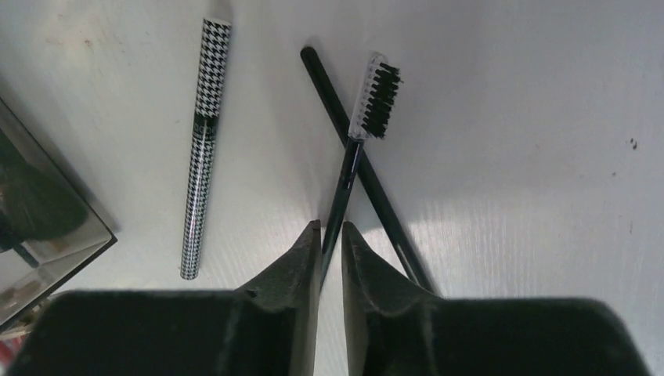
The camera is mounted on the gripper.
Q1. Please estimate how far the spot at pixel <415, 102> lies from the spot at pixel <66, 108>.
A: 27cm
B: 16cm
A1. B

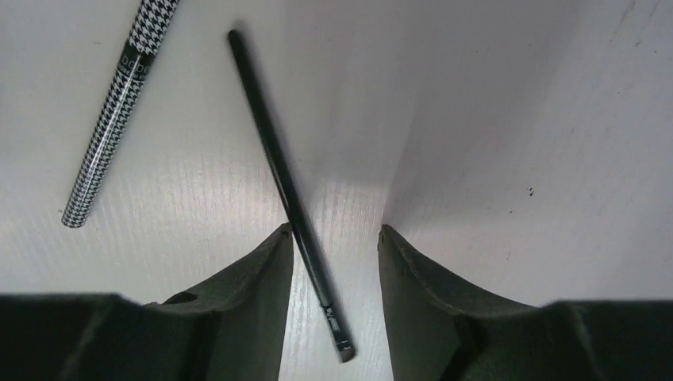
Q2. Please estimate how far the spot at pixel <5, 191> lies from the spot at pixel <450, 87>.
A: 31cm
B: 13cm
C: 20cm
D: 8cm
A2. C

